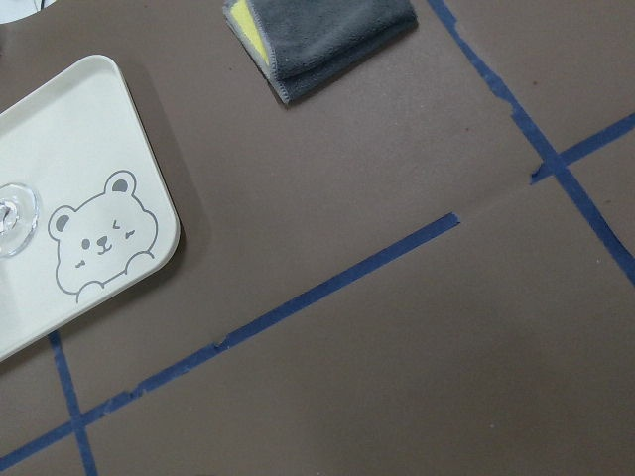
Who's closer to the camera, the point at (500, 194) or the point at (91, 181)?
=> The point at (500, 194).
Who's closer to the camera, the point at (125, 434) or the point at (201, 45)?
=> The point at (125, 434).
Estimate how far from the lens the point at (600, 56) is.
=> 31.2 centimeters.
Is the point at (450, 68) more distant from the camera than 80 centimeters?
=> Nope.
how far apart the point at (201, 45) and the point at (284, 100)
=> 10.7 centimeters.
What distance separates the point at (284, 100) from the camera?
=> 36.4 centimeters.
